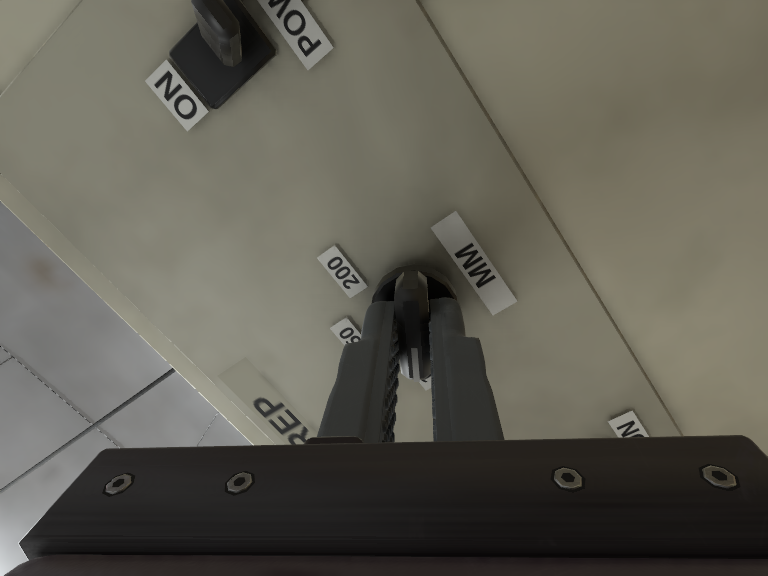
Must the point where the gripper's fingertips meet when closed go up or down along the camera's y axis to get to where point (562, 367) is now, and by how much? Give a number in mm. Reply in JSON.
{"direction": "down", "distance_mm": 20}

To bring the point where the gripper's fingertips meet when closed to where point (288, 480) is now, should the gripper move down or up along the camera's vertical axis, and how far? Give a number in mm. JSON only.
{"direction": "down", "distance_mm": 17}

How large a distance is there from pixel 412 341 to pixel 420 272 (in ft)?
0.090

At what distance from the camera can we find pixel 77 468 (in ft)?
8.118

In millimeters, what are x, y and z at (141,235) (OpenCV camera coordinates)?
(-96, -21, 174)

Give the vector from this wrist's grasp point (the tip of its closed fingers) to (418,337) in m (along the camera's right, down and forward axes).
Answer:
(0.000, 0.003, -0.015)

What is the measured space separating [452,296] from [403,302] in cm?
2.8

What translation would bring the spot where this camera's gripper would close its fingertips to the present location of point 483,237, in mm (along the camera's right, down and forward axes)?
(26, -32, 1)

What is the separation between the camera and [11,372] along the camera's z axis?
2459 millimetres

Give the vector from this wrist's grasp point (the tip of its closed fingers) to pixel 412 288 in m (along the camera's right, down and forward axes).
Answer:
(-0.002, -0.013, -0.019)

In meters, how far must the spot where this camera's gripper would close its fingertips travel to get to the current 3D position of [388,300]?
0.013

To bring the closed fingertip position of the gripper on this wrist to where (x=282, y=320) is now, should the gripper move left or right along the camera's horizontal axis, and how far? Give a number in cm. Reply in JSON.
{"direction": "left", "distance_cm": 5.4}

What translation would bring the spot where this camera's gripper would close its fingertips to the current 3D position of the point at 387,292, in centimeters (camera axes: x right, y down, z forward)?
(-1.0, -1.1, 0.2)

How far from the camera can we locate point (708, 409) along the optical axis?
189 millimetres

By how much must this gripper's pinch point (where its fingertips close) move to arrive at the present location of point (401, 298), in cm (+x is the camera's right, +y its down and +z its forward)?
(-0.6, -1.0, -2.0)

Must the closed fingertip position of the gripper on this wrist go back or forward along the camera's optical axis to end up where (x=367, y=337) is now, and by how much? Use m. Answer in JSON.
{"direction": "back", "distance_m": 0.027}

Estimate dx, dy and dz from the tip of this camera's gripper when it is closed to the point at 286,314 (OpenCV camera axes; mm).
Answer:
(-52, -2, 20)

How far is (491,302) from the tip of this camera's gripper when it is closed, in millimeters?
33

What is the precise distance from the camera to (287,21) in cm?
13.9
